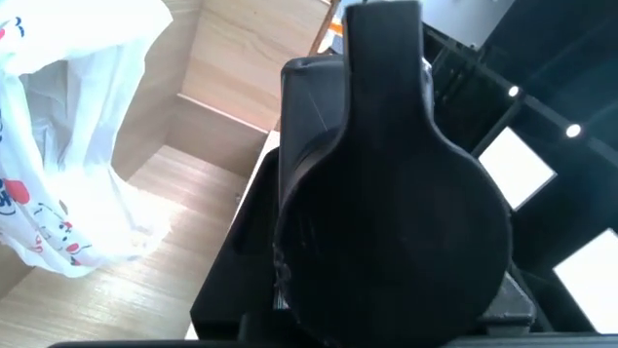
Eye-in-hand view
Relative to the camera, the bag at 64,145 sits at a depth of 39.5 centimetres.
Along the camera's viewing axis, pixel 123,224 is 44.5 centimetres out.
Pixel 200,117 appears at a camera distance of 77.0 centimetres.
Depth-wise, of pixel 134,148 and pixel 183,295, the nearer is pixel 183,295.
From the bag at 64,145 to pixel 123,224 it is 12.8 centimetres.
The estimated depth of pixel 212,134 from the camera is 79.0 centimetres.
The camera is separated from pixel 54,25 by 22.0 centimetres.
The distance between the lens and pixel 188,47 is 69.7 centimetres.
